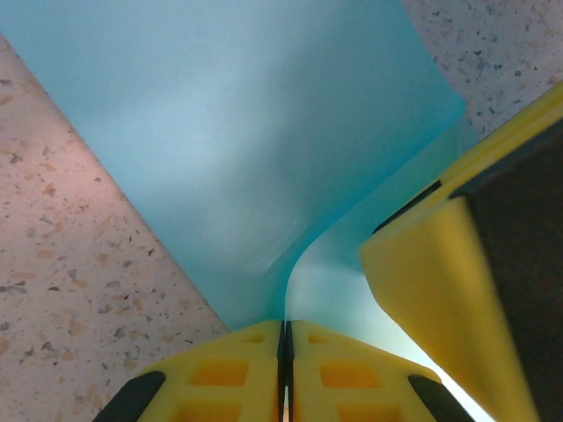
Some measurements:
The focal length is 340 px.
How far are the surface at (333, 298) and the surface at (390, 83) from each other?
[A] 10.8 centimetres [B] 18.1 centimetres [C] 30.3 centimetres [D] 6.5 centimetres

D

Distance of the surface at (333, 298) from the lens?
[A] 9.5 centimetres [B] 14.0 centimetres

A

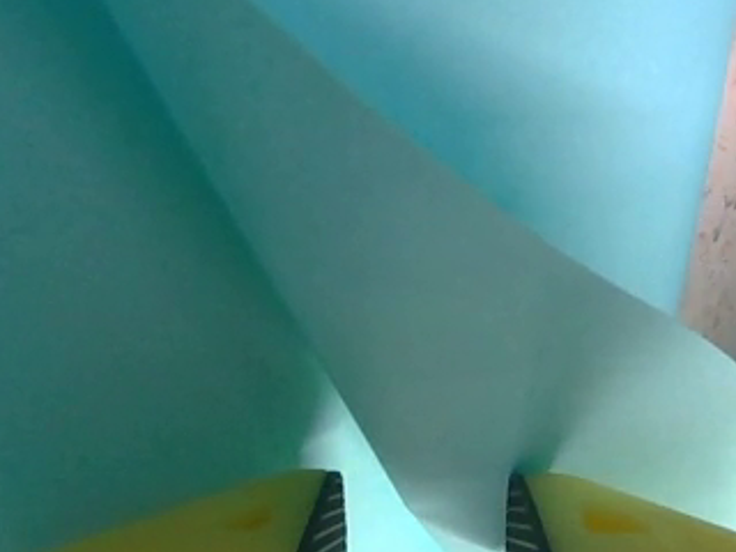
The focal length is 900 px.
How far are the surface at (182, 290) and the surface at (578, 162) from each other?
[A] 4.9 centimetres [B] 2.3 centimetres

A

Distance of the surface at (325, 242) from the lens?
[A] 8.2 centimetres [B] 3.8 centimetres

A

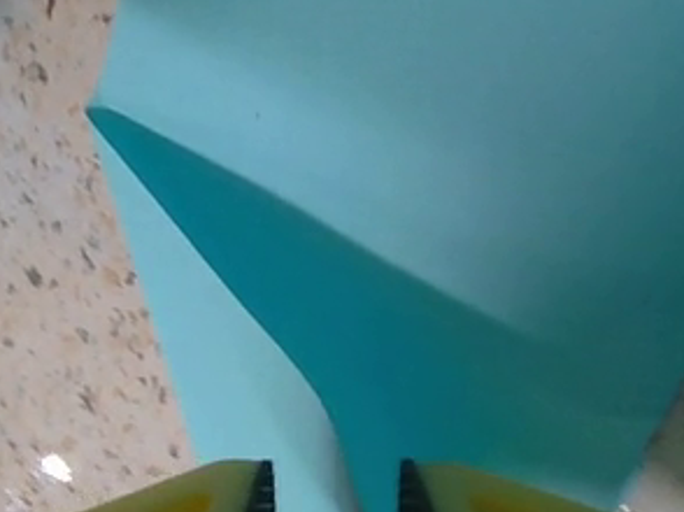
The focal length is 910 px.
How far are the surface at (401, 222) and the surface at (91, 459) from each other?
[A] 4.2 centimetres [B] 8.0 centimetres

B

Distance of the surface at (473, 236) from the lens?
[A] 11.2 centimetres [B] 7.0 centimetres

A

